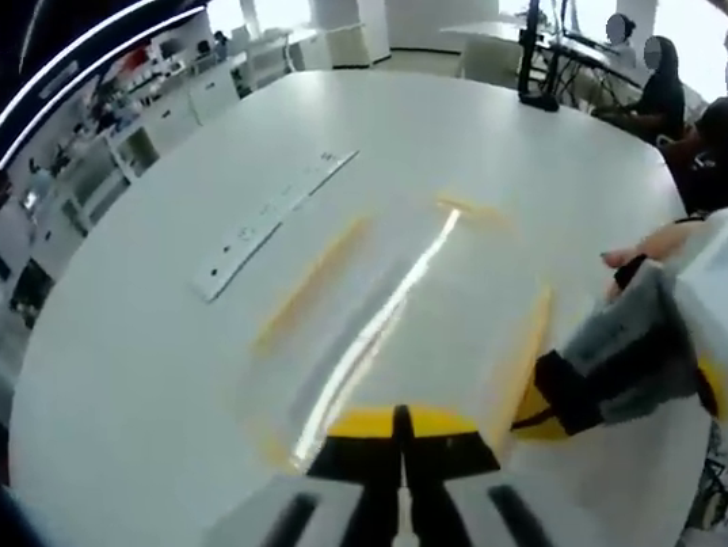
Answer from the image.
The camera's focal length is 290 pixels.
So how far away from us is the spot at pixel <429, 359> in this picture? Use a full sentence.
=> Along the camera's viewing axis, the spot at pixel <429, 359> is 8.4 in out.
Now find how far the spot at pixel <488, 152> is from the spot at pixel <213, 166>. Use a full sentence.
=> Measured in 3D, the distance from the spot at pixel <213, 166> to the spot at pixel <488, 152> is 19.4 in.
How far is the spot at pixel <545, 335> from me, looking through this camera? Use a full sentence.
=> The range from the camera to the spot at pixel <545, 335> is 8.0 in.
